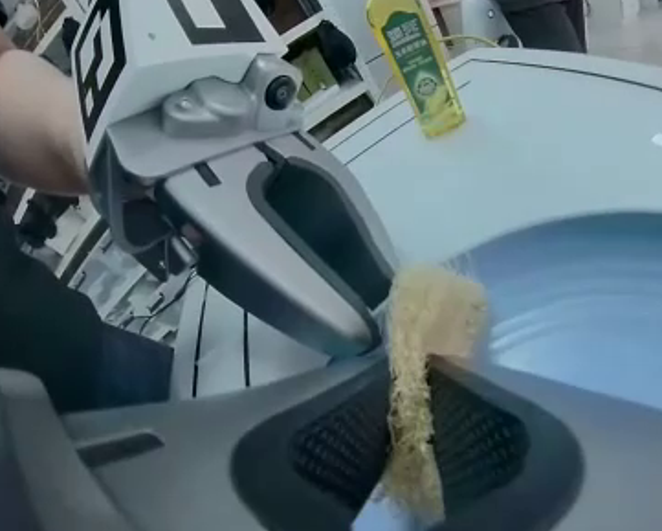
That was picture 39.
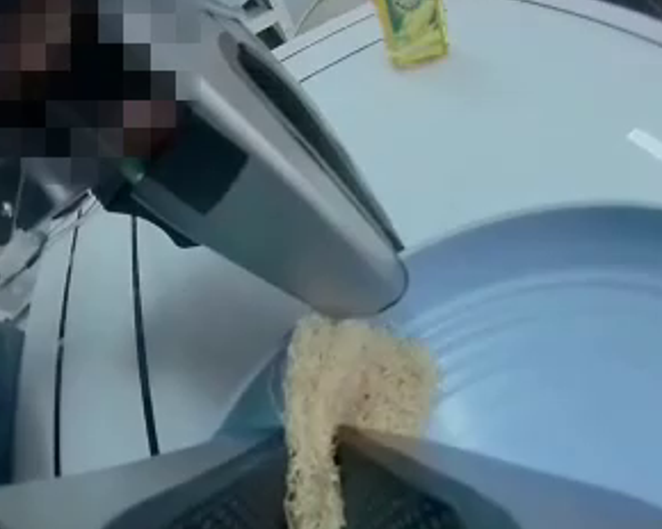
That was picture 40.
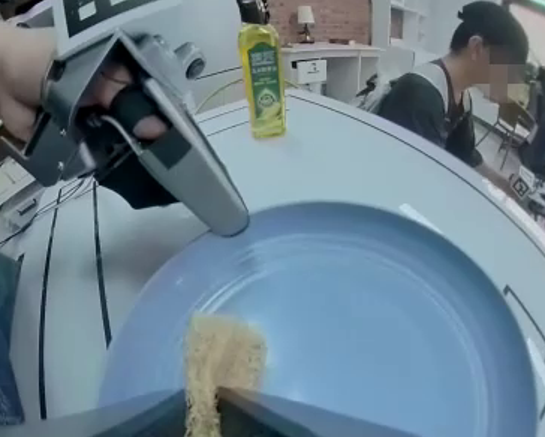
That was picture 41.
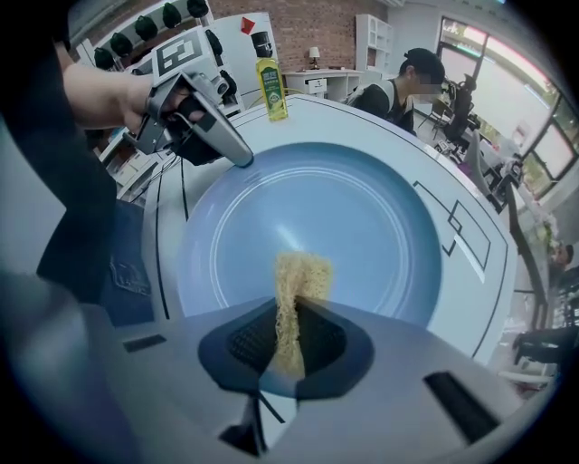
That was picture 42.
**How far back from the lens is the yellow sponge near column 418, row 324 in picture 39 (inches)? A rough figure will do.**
About 4 inches from the camera.

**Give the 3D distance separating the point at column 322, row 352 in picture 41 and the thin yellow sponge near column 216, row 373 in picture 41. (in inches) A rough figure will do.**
Estimated: 3 inches.

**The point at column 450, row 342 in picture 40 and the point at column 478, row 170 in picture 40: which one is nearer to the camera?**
Pretty sure it's the point at column 450, row 342 in picture 40.

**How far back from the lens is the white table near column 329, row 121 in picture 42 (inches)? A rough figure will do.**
Roughly 10 inches from the viewpoint.

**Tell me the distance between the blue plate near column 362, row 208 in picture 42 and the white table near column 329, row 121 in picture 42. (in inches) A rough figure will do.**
The distance is about 10 inches.

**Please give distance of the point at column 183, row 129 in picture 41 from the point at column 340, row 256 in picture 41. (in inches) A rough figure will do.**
I get 5 inches.

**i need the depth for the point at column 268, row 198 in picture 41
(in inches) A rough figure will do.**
I'd say 10 inches.

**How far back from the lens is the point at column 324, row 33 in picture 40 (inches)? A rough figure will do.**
I'd estimate 14 inches.

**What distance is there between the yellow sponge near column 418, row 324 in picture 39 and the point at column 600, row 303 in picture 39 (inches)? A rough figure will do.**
About 3 inches, straight-line.

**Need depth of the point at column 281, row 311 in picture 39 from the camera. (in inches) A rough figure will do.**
4 inches or so.

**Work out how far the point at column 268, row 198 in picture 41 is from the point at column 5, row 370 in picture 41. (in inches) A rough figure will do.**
12 inches or so.

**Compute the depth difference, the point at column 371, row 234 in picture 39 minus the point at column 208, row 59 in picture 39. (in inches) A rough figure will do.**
Roughly 2 inches.

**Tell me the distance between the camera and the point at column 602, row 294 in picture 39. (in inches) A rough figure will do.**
3 inches or so.

